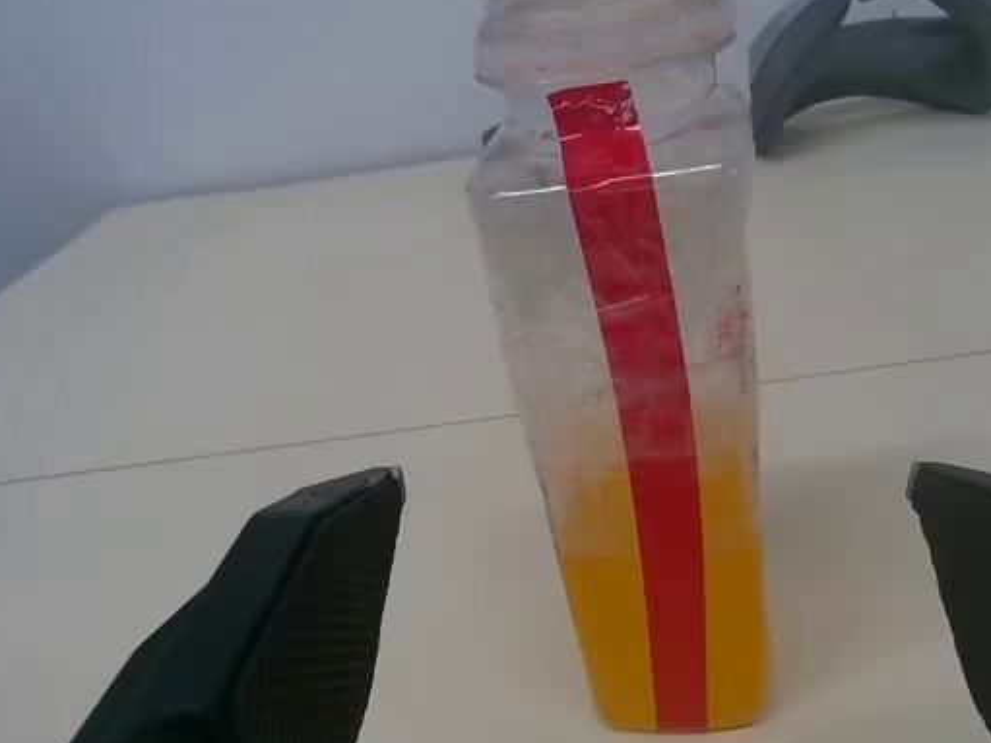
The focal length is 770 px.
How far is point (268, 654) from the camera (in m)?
0.063
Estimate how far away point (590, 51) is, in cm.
11.8
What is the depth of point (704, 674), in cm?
17.1
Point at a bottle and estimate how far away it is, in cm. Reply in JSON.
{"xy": [607, 191], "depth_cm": 12.0}
